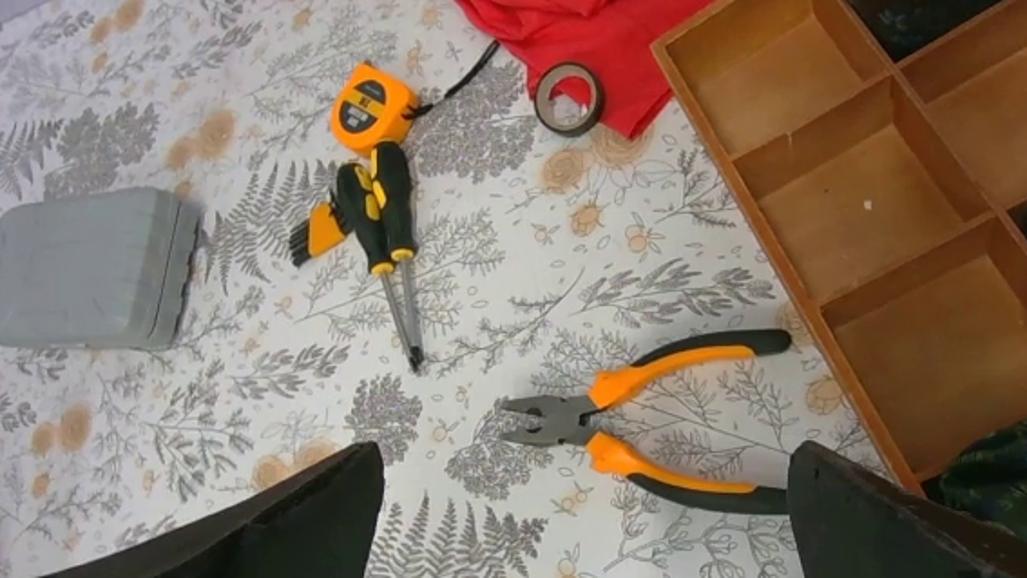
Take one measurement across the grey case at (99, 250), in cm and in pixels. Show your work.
Actual size ≈ 12.0 cm
Edges: (99, 194), (99, 346)
Size in pixels = 346 - 194 = 152 px
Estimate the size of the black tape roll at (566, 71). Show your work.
Actual size ≈ 4.1 cm
Edges: (551, 130), (587, 69)
Size in pixels = √((587 - 551)² + (130 - 69)²) = 71 px
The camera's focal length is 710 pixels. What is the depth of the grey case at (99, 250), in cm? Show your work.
Distance = focal length · actual size / size in pixels = 710 · 12.0 / 152 = 56.1 cm
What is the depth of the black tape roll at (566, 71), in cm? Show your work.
Distance = focal length · actual size / size in pixels = 710 · 4.1 / 71 = 41.0 cm
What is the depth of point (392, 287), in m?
0.469
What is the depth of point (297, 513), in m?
0.107
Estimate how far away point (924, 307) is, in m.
0.336
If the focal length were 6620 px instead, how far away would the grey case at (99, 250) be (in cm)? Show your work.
Distance = focal length · actual size / size in pixels = 6620 · 12.0 / 152 = 522.6 cm
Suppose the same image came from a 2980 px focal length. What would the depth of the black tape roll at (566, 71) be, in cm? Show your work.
Distance = focal length · actual size / size in pixels = 2980 · 4.1 / 71 = 172.1 cm
